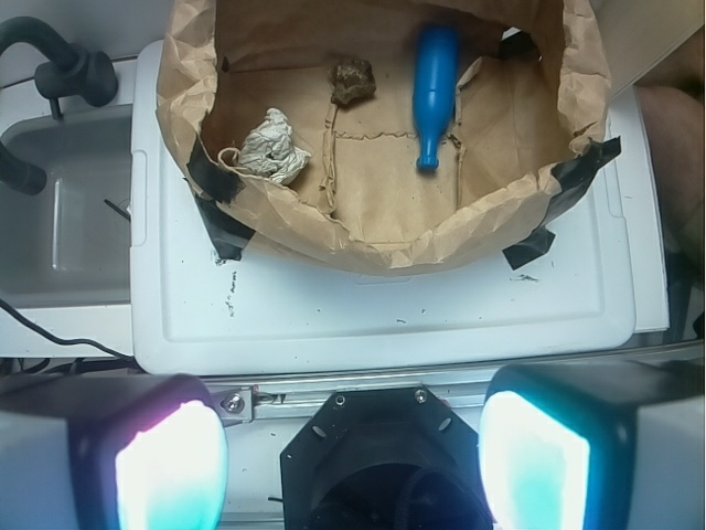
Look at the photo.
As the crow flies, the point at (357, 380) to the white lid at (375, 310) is 56 mm.
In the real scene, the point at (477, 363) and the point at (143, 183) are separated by 314 mm, point to point.
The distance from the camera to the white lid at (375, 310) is 290 mm.
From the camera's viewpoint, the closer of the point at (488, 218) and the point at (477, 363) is the point at (488, 218).
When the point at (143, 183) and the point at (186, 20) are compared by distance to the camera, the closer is the point at (186, 20).
